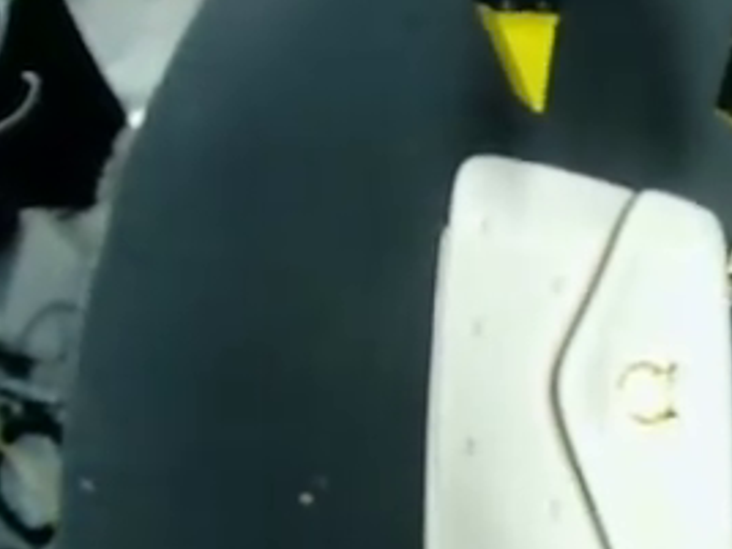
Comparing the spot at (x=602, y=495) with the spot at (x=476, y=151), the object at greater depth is the spot at (x=476, y=151).
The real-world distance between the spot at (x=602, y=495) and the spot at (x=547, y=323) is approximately 0.070 m.
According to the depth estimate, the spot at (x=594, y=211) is 0.238 m from the camera.
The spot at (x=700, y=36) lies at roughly 0.355 m from the camera.
